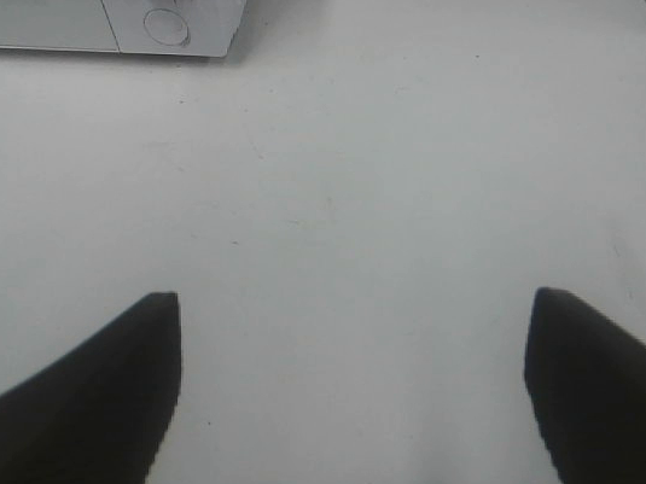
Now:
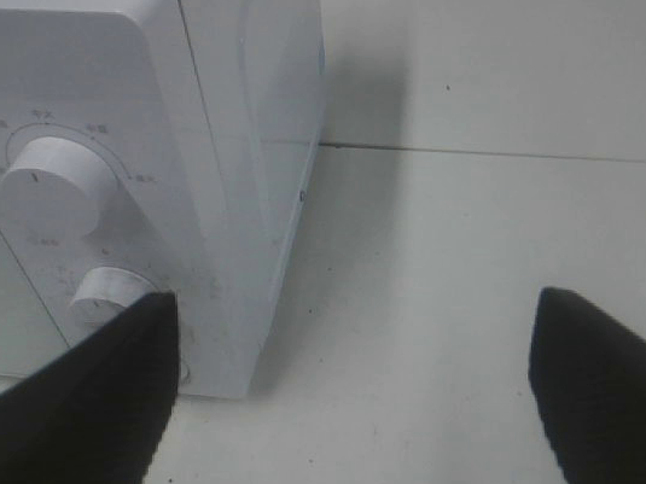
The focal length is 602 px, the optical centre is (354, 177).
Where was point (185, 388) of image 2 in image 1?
[185, 49]
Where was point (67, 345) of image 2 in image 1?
[105, 12]
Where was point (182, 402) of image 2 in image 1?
[183, 68]
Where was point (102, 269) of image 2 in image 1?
out of view
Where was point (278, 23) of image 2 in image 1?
out of view
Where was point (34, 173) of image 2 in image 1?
out of view
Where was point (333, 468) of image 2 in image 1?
[285, 95]
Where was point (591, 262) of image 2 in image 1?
out of view
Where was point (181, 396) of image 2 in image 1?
[182, 65]
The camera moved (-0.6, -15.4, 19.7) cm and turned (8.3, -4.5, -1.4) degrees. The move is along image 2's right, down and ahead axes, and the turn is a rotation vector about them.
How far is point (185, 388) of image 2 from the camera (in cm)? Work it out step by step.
In image 1: (185, 49)
Lens distortion: small
Corrected for the turn = (185, 49) rotated by (-8.3, 4.5, 1.4) degrees = (240, 136)
Disparity in y = 136 - 388 = -252 px
Pixels from centre = 136 - 177 = -41 px
Depth = (focal length × move down - pixels from centre × move ahead) / disparity = (602 × (-15.4) - (-41) × 19.7) / (-252) = (-9270.8 - (-807.7)) / (-252) = -8463.1 / (-252) = 33.6 cm
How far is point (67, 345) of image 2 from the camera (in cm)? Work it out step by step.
In image 1: (105, 12)
Lens distortion: small
Corrected for the turn = (105, 12) rotated by (-8.3, 4.5, 1.4) degrees = (168, 101)
Disparity in y = 101 - 345 = -244 px
Pixels from centre = 101 - 177 = -76 px
Depth = (focal length × move down - pixels from centre × move ahead) / disparity = (602 × (-15.4) - (-76) × 19.7) / (-244) = (-9270.8 - (-1497.2)) / (-244) = -7773.6 / (-244) = 31.9 cm
